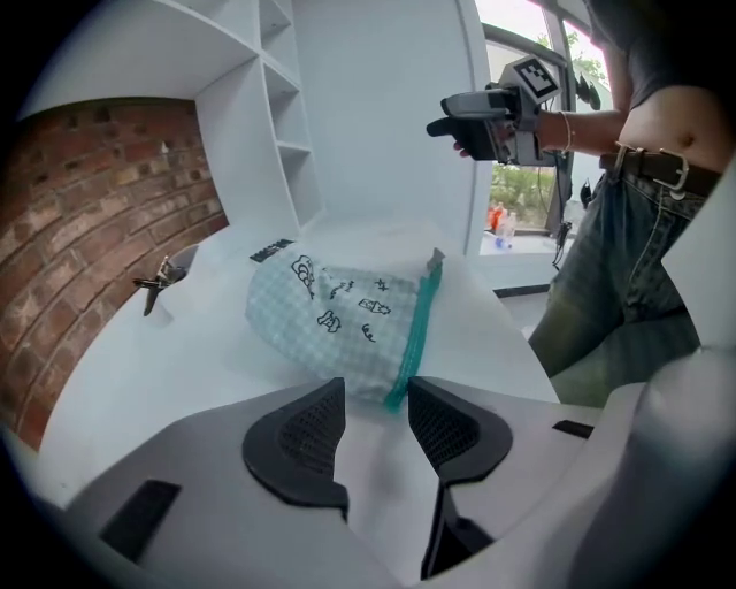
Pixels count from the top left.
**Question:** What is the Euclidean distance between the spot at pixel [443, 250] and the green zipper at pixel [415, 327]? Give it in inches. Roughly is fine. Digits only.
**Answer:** 8

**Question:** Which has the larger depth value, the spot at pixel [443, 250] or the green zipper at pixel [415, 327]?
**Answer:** spot at pixel [443, 250]

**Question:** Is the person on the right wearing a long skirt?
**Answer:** No, the person is wearing jeans with a belt.

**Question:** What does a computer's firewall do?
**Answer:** A firewall monitors network traffic and blocks connections that its rules do not allow.

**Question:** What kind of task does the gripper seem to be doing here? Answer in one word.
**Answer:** Grasping

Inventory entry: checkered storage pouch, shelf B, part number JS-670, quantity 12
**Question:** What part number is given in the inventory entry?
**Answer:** The part number is JS-670.

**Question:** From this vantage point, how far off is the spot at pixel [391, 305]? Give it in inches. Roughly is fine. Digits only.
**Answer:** 7

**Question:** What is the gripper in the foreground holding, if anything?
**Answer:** Nothing, its jaws are open

